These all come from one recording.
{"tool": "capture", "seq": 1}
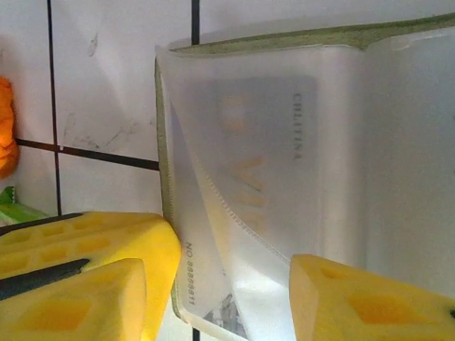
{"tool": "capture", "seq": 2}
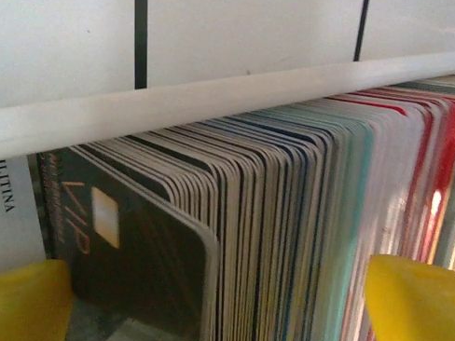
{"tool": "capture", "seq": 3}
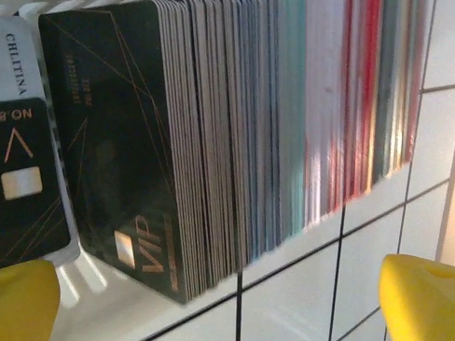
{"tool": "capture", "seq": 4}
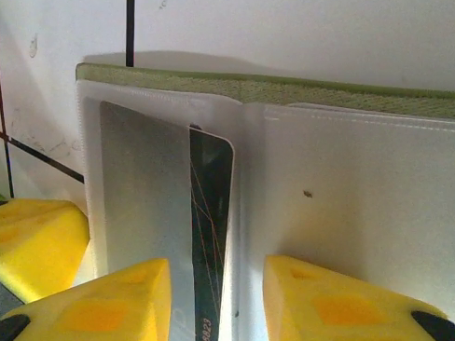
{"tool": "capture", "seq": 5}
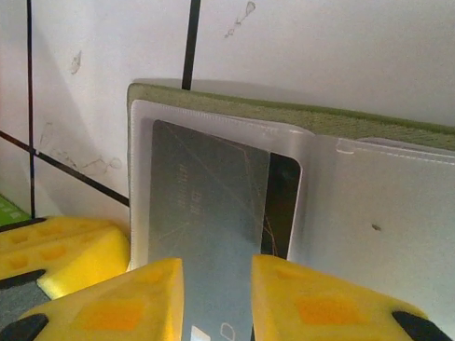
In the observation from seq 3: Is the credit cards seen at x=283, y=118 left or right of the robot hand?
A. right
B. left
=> A
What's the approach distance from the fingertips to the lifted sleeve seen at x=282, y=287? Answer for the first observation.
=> 1.0cm
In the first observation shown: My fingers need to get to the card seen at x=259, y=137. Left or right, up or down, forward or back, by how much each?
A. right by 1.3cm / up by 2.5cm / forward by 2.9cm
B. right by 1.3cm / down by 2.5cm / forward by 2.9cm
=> A
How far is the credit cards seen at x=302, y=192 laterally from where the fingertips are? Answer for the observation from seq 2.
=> Right by 1.8cm
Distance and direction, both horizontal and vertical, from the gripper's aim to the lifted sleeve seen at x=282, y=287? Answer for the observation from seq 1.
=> Right by 2.0cm / down by 1.5cm
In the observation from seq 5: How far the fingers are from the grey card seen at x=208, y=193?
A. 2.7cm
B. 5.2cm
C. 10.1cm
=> A
